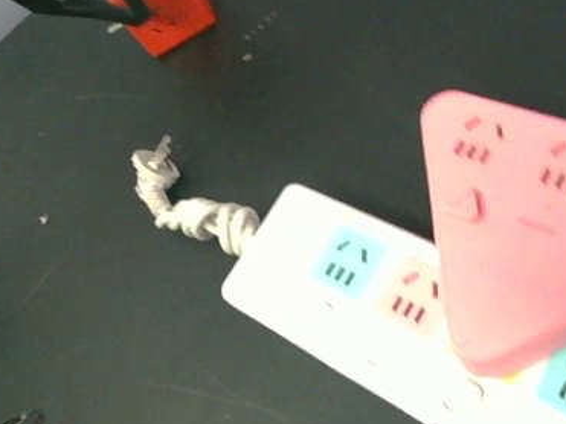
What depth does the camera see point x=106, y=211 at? Approximately 44.5 centimetres.
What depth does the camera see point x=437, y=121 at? Approximately 28.5 centimetres.
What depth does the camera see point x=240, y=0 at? Approximately 48.7 centimetres.
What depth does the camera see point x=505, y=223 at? Approximately 24.9 centimetres.
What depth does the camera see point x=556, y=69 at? Approximately 33.8 centimetres.
